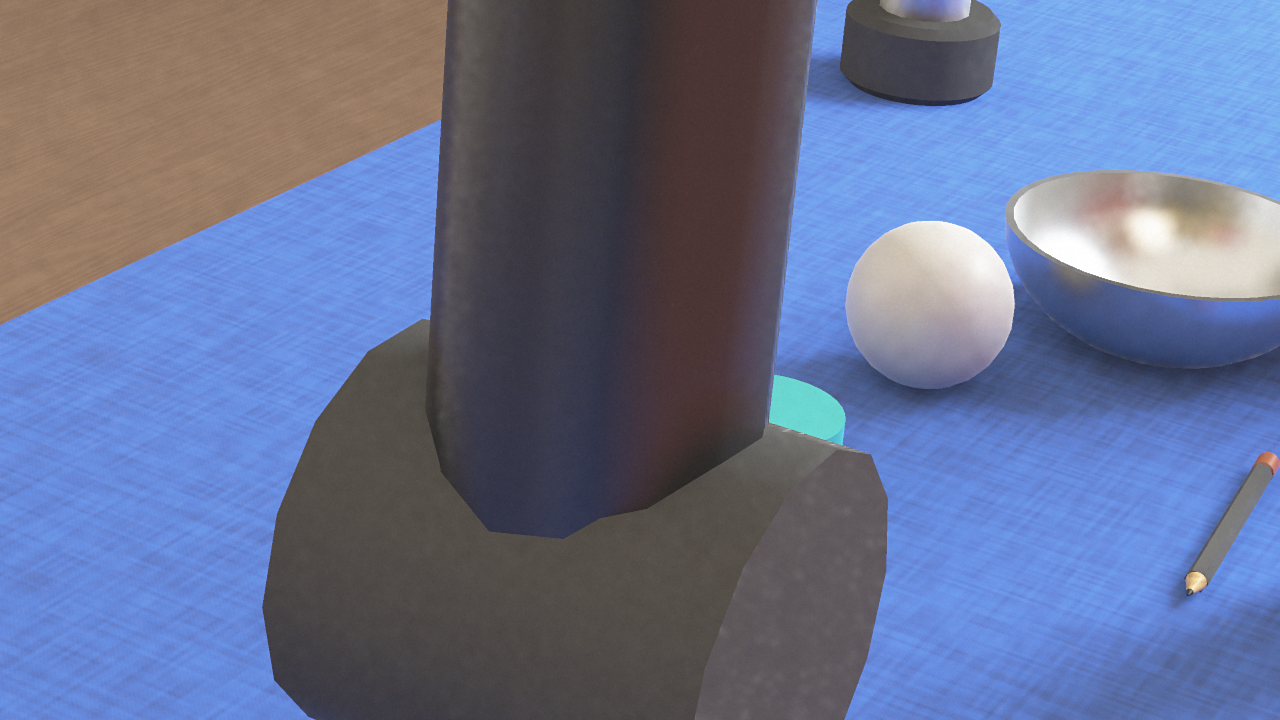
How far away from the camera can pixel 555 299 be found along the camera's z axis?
0.499 meters

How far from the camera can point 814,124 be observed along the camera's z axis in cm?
114.5

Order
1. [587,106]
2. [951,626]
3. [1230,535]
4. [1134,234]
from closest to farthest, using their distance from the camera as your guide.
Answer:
[587,106], [951,626], [1230,535], [1134,234]

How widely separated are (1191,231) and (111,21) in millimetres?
2364

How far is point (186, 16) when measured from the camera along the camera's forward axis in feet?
10.586

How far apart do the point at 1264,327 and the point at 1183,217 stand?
0.104 m

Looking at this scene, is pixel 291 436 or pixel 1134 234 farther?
pixel 1134 234

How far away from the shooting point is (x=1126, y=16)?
132.1 centimetres

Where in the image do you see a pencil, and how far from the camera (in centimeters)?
(1231, 523), 82.8 centimeters

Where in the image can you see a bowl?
[1151, 253]

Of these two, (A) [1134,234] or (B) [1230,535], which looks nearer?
(B) [1230,535]

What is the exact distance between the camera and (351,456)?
1.769 feet

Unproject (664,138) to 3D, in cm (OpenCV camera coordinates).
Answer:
(0.4, -4.0, 48.5)

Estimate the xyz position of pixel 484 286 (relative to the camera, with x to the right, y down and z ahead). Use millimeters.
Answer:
(-29, -14, 507)

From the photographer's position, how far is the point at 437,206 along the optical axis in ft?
1.716

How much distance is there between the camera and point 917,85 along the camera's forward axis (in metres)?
1.170

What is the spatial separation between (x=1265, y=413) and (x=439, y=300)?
18.43 inches

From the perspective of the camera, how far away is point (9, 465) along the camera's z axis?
2.672 ft

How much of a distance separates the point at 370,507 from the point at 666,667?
0.072 m
